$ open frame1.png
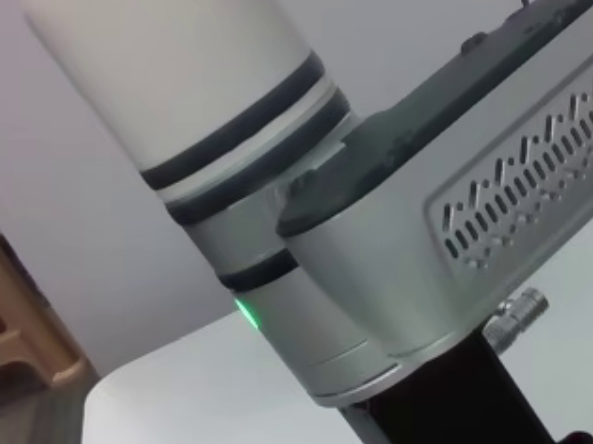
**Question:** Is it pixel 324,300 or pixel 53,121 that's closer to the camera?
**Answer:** Pretty sure it's pixel 324,300.

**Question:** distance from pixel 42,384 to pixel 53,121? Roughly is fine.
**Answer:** They're about 75 inches apart.

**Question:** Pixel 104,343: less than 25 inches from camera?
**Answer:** no

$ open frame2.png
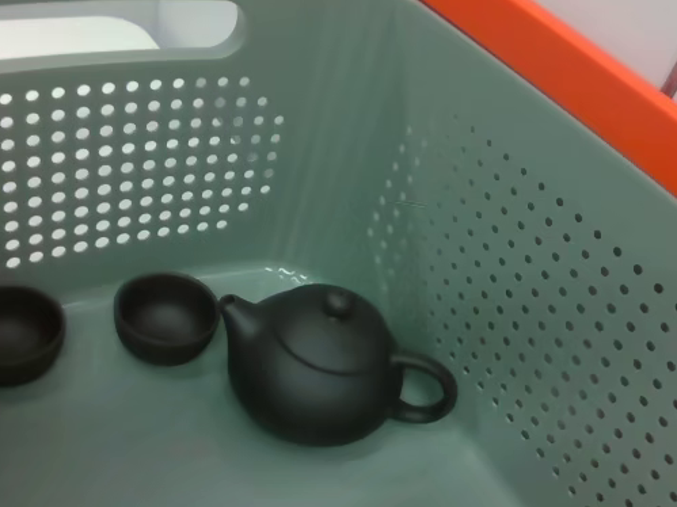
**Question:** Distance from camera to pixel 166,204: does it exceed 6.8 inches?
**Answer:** yes

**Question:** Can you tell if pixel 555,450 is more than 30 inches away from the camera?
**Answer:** no

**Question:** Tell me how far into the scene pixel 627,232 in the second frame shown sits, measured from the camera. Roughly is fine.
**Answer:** It's 12 inches away.

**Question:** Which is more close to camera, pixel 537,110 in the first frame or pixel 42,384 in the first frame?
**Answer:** Pretty sure it's pixel 537,110 in the first frame.

